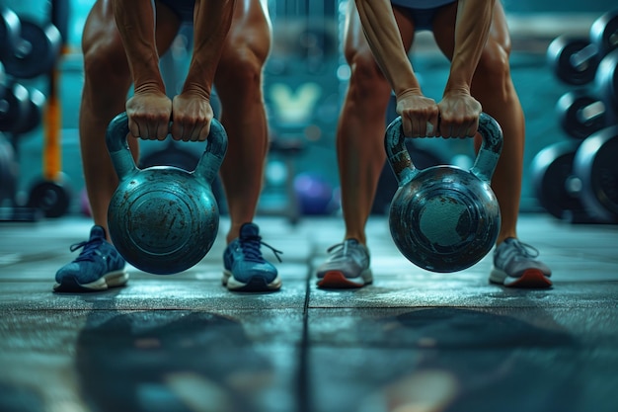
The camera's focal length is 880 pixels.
Work out how far the gray sneaker at (518,266) is from the camera's viewpoint. Measure in meters. Just the number. Answer: 1.80
Distance of the gym equipment at (445,205) relative to the gray sneaker at (518,266), in meters? Just the number. Answer: 0.39
Estimate how far the kettlebell at (163,206) lies from the blue sneaker at (93,266) in the physical scene. Measure in meters. Just the number. Answer: 0.34
I want to know how far the spot at pixel (147,109) is from the spot at pixel (256,11). Measure in meters. Just the number. Answer: 0.43
